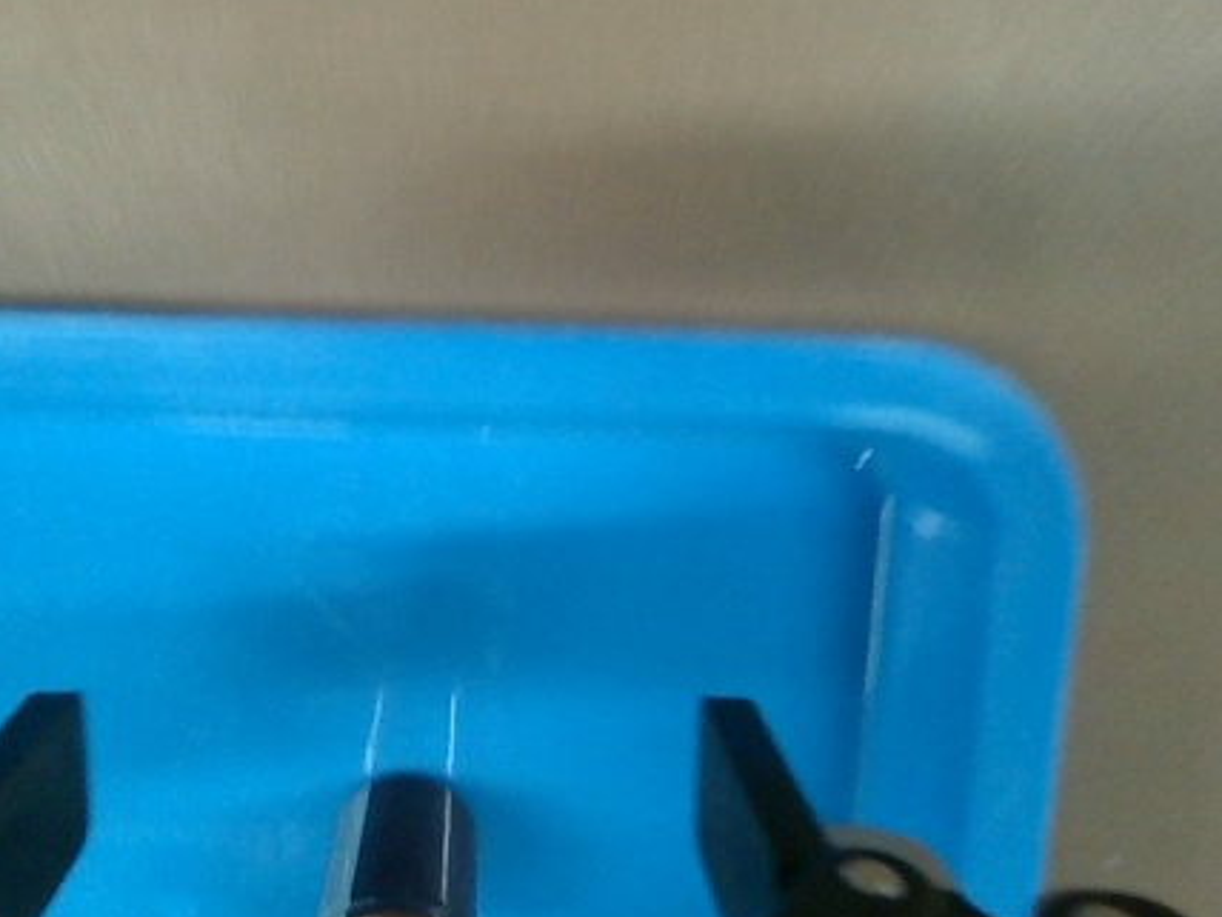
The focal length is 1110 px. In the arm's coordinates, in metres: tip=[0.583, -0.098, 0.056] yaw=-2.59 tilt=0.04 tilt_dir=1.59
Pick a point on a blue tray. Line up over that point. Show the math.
Blue tray: pixel (252, 381)
Spot straight below the gripper: (415, 613)
Offset right in the picture ≈ -0.024 m
Offset up in the picture ≈ 0.054 m
Picture right, in the arm's axes = (cos(yaw), sin(yaw)) = (cos(-2.59), sin(-2.59)) = (-0.852, -0.524)
Picture up, in the arm's axes = (-sin(yaw), cos(yaw)) = (0.524, -0.852)
Move = offset right · picture right + offset up · picture up = -0.024 · (-0.852, -0.524) + 0.054 · (0.524, -0.852) = (0.049, -0.033) m
New position = tip + move = (0.583, -0.098) + (0.049, -0.033) = (0.632, -0.131) m
Length of the move = √(0.049² + (-0.033)²) = 0.059 m
Lined up already (within 0.02 m)? 0.059 ≥ 0.02, so no
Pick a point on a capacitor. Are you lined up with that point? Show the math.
Capacitor: pixel (404, 887)
Spot straight below the gripper: (415, 613)
Offset right in the picture ≈ 0.000 m
Offset up in the picture ≈ -0.035 m
Picture right, in the arm's axes = (cos(yaw), sin(yaw)) = (cos(-2.59), sin(-2.59)) = (-0.852, -0.524)
Picture up, in the arm's axes = (-sin(yaw), cos(yaw)) = (0.524, -0.852)
Move = offset right · picture right + offset up · picture up = 0.000 · (-0.852, -0.524) + (-0.035) · (0.524, -0.852) = (-0.018, 0.030) m
New position = tip + move = (0.583, -0.098) + (-0.018, 0.030) = (0.565, -0.068) m
Length of the move = √((-0.018)² + 0.030²) = 0.035 m
Lined up (within 0.02 m)? 0.035 ≥ 0.02, so no
